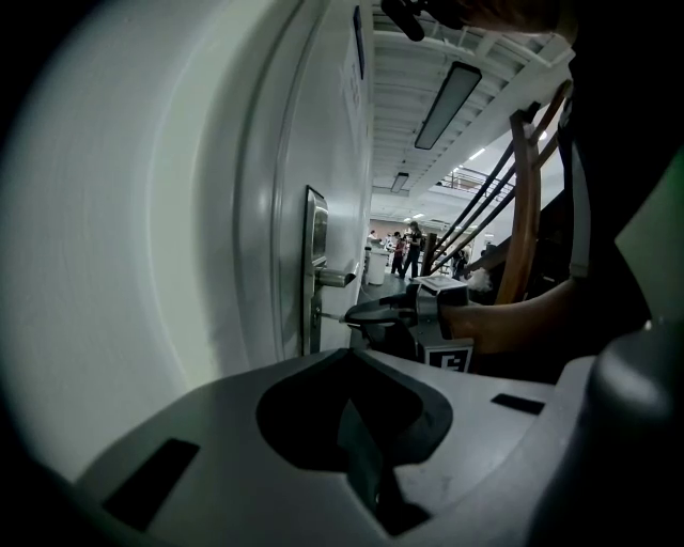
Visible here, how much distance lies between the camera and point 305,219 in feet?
0.667

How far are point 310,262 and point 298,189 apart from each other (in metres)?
0.095

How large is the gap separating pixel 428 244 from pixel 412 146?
1662mm

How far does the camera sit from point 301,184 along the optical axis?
179mm

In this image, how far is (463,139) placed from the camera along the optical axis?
4.666 ft

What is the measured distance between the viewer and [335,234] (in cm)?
39.3

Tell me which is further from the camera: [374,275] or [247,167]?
[374,275]

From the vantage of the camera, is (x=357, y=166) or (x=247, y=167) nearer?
(x=247, y=167)

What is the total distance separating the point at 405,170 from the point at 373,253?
6.279 ft

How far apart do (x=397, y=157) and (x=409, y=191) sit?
75.25 inches

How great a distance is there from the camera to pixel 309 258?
0.217 metres

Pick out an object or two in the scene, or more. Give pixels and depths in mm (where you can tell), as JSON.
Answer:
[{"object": "lock plate", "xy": [313, 280], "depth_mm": 226}, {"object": "key", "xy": [326, 315]}]

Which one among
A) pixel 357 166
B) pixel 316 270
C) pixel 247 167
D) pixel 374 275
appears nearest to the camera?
pixel 247 167

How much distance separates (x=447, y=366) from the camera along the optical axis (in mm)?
149

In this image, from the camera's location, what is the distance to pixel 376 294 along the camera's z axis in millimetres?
2887

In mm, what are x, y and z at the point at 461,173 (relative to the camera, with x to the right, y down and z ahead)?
(3287, -2723, 3539)

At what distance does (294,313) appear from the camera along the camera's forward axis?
0.693 feet

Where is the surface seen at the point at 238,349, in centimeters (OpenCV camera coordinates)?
(-7.3, 5.5, 9.4)
